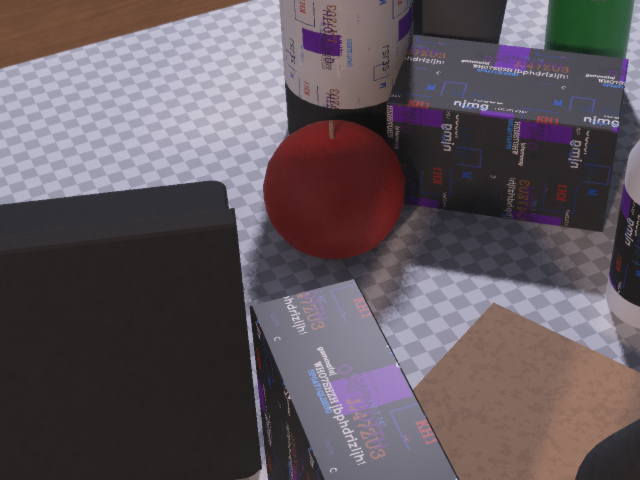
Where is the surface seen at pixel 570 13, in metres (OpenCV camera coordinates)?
(0.148, -0.134, 0.727)

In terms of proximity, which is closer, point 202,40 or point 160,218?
point 160,218

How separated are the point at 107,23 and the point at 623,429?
6.831 feet

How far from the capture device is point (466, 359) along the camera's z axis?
1.913ft

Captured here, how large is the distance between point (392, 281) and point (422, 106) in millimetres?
94

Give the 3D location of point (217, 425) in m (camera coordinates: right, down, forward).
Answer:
(-0.043, 0.078, 0.516)

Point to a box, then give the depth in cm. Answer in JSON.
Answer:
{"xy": [507, 130], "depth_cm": 65.0}

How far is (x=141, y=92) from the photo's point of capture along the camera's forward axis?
2.612 feet

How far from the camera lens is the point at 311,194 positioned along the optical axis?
2.052ft

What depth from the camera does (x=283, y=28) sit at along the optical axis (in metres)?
0.70

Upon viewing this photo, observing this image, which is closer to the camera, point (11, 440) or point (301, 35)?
point (11, 440)

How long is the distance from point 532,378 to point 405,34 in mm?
224

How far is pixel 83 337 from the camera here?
446 mm

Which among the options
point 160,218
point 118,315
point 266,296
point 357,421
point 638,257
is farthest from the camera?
point 266,296

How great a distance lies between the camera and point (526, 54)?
688 mm

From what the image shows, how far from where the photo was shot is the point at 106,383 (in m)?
0.47

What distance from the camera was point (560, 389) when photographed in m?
0.57

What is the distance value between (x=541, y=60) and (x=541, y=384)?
0.20 meters
